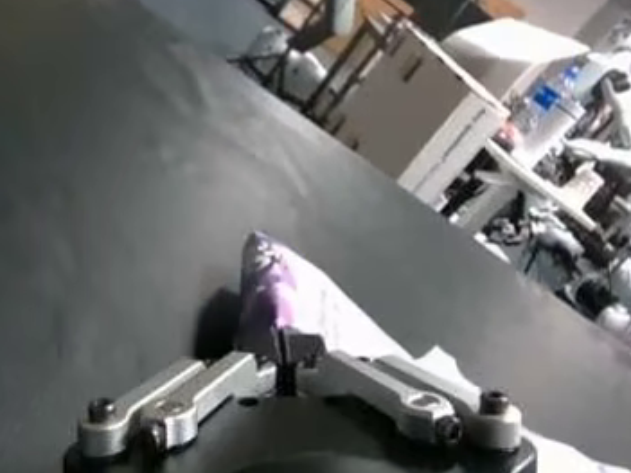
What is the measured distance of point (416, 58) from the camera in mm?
1607

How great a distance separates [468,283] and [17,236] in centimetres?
40.6

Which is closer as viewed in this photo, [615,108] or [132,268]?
[132,268]

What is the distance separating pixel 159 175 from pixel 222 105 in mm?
162

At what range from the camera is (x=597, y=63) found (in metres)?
2.704

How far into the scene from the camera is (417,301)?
435 mm

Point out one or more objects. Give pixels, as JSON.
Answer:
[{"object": "shirt", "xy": [313, 304]}]

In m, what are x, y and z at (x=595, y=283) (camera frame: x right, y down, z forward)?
(0.981, 0.160, 2.197)

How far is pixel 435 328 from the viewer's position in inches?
16.61

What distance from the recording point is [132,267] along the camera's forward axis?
0.252 m

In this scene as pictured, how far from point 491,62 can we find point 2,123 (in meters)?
2.510

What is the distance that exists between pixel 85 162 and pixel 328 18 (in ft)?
11.752

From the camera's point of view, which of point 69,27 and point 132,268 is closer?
point 132,268

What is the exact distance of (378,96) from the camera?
1.742 metres

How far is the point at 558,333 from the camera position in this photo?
60.2cm

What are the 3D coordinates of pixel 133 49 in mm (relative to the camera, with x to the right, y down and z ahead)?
(-141, -145, 438)

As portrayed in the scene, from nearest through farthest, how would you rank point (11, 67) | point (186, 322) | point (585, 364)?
point (186, 322)
point (11, 67)
point (585, 364)

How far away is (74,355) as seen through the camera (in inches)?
7.77
